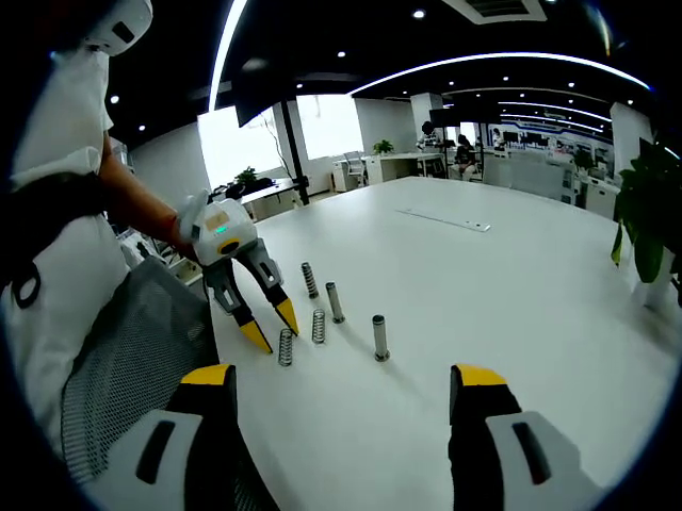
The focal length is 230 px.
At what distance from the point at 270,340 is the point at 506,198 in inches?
35.33

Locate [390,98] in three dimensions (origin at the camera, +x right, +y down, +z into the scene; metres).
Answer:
(1.304, -4.756, 5.083)

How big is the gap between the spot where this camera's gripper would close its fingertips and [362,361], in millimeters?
115

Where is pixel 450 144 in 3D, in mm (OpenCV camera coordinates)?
(1882, -2146, 3298)

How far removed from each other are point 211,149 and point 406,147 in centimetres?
521.7

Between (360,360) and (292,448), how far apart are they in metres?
0.122

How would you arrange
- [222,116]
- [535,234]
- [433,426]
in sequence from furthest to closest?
[222,116] > [535,234] > [433,426]

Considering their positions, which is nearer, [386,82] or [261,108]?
[261,108]

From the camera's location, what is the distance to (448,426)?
0.466 ft

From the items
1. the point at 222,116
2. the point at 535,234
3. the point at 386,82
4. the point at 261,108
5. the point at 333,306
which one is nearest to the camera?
the point at 333,306

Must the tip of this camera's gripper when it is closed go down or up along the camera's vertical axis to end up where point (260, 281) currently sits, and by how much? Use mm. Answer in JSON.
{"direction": "up", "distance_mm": 39}

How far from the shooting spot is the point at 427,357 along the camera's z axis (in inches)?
8.53

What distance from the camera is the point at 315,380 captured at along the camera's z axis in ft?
0.709

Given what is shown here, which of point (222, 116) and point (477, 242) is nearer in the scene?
point (477, 242)

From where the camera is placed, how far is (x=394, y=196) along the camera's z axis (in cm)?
86.8

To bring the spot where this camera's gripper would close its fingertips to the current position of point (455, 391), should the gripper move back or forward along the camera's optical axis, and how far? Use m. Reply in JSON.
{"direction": "back", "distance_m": 0.044}

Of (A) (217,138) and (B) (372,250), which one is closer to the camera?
(B) (372,250)

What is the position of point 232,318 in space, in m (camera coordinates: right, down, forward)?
(-0.186, 0.091, 0.332)

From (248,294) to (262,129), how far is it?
187.90 inches

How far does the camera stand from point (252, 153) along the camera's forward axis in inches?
156.00

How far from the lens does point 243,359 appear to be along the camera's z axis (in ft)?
0.828

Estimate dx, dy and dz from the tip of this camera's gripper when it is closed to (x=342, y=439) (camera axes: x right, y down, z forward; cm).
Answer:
(-0.6, 9.2, 2.7)

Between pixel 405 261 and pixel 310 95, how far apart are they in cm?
553.9

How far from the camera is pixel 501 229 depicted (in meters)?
0.455

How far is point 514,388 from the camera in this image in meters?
0.149

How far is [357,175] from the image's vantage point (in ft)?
14.405

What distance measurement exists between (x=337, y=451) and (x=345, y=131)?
5.860 metres
